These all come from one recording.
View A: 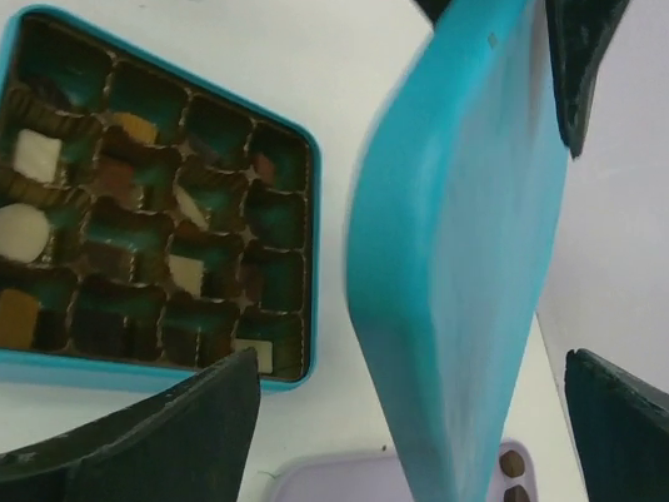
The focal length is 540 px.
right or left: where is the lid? right
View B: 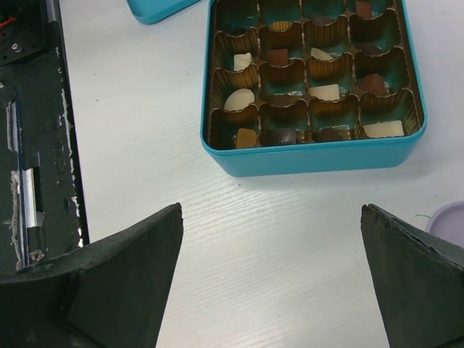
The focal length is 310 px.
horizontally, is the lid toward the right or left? left
